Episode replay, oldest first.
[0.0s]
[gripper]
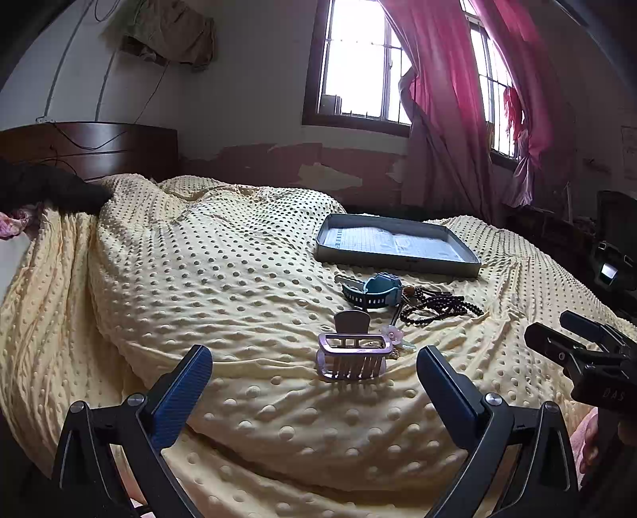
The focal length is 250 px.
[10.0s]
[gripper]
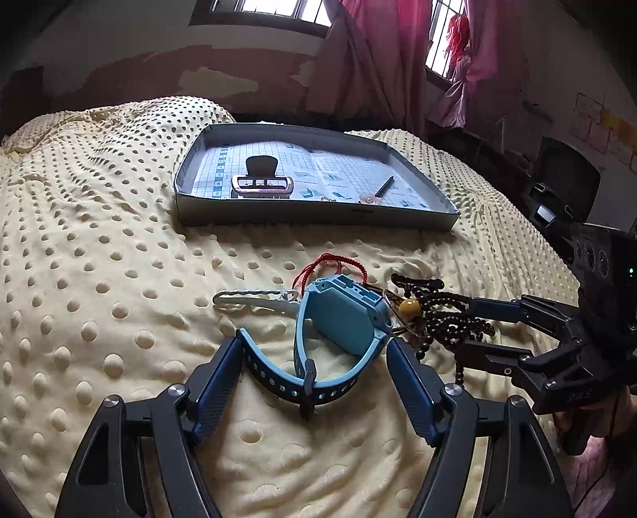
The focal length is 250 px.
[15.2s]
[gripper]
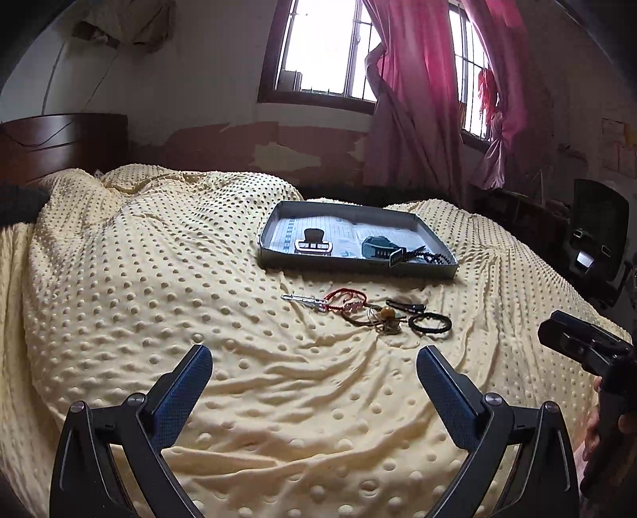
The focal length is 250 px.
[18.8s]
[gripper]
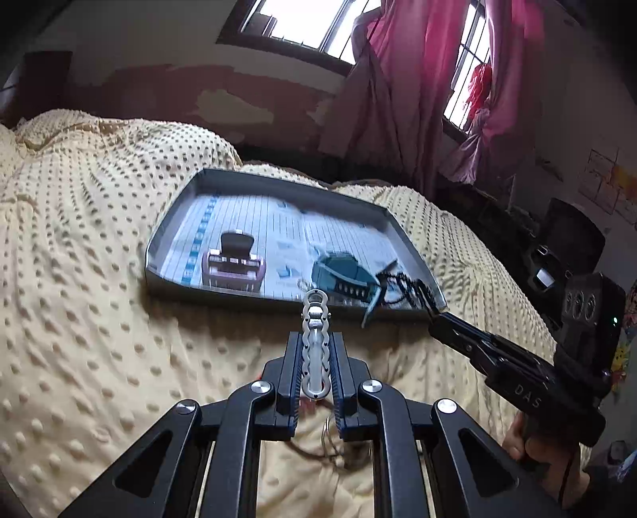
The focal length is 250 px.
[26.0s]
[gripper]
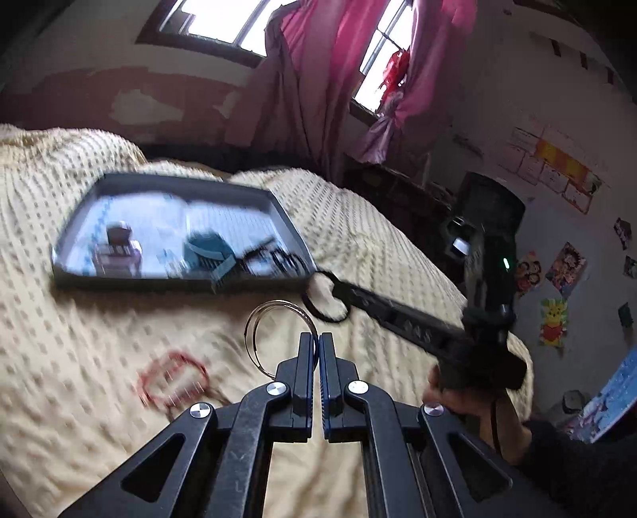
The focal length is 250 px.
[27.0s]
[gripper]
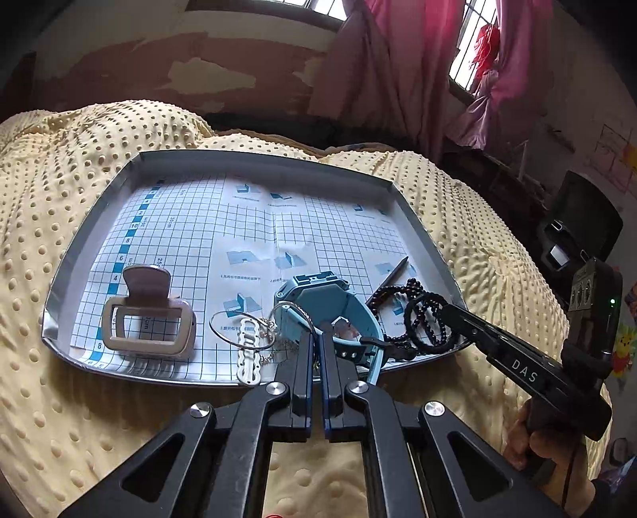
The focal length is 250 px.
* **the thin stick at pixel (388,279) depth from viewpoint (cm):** 23.7
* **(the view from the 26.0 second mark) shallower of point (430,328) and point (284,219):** point (430,328)
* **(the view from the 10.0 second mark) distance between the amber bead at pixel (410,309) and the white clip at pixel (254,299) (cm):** 10.1
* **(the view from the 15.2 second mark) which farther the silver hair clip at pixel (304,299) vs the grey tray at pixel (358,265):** grey tray
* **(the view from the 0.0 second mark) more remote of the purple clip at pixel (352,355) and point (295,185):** point (295,185)
